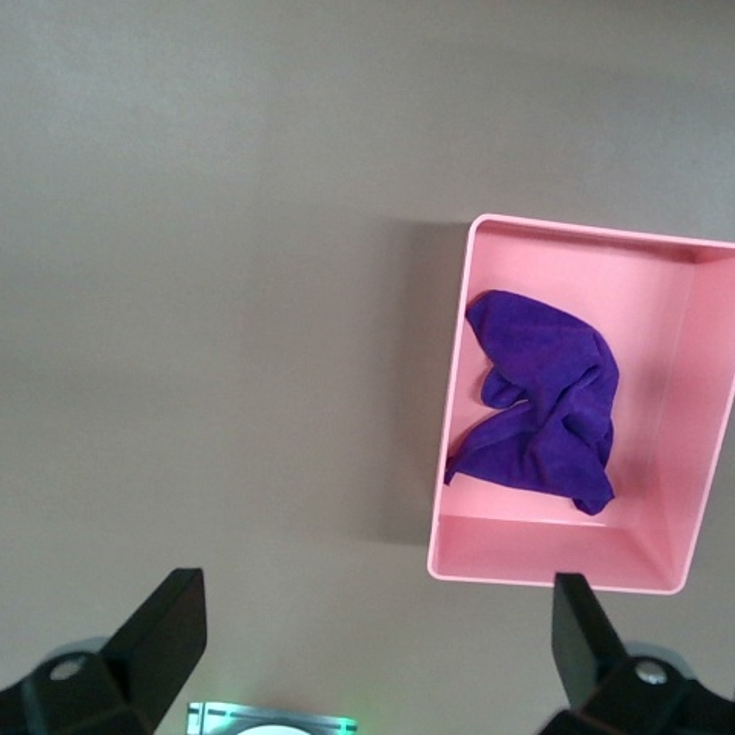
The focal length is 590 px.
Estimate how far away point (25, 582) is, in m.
0.63
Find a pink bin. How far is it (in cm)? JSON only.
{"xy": [671, 302], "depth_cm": 57.4}
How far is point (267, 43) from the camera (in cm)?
50.1
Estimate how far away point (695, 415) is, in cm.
55.1
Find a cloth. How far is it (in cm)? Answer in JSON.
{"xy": [552, 382], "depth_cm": 53.7}
